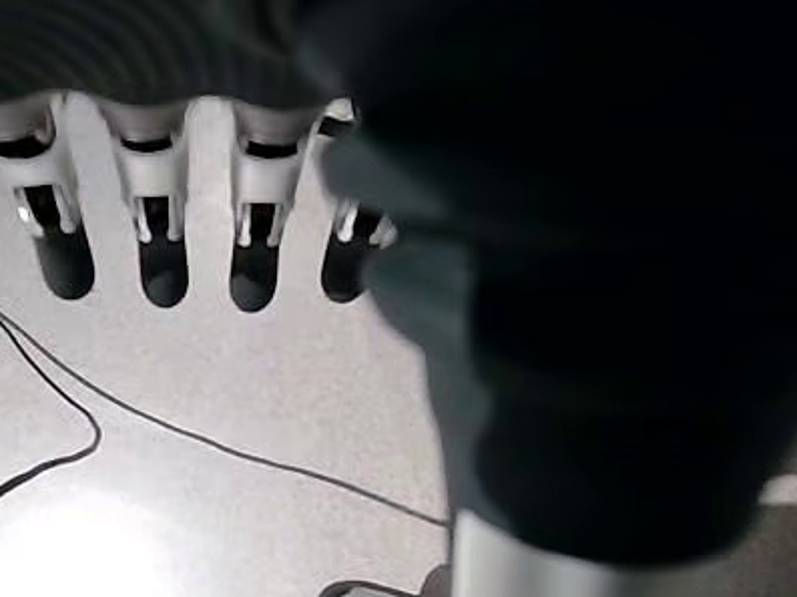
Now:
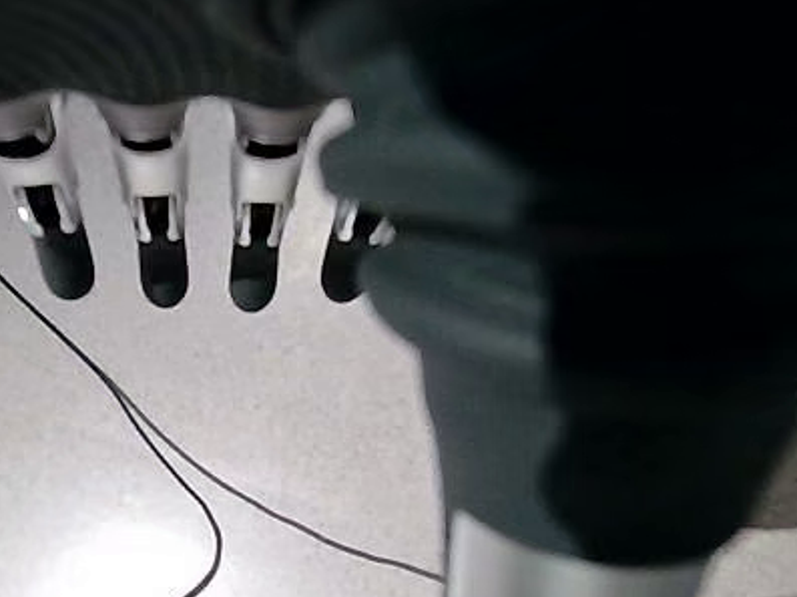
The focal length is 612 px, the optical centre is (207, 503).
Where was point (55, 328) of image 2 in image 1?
out of view
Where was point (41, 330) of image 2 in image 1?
out of view
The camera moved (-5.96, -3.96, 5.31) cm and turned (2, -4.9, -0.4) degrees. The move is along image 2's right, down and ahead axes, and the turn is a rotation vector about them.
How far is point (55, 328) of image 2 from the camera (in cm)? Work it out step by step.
In image 1: out of view, so can't triangulate
Depth by eye ≈ 69.8 cm
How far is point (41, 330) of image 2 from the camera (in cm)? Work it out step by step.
In image 1: out of view, so can't triangulate
Depth by eye ≈ 69.9 cm
